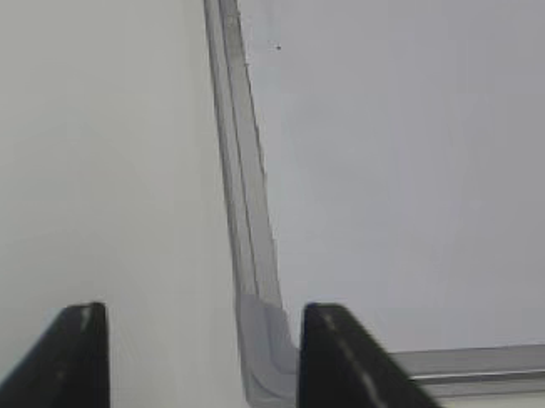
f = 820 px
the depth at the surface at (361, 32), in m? ~0.476 meters
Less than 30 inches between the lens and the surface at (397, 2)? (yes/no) yes
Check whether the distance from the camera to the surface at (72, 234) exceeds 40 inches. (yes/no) no
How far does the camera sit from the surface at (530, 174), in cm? ~42.6 centimeters
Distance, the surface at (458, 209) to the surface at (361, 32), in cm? ~12.5 centimeters
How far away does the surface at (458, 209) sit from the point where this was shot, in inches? ~16.2 inches
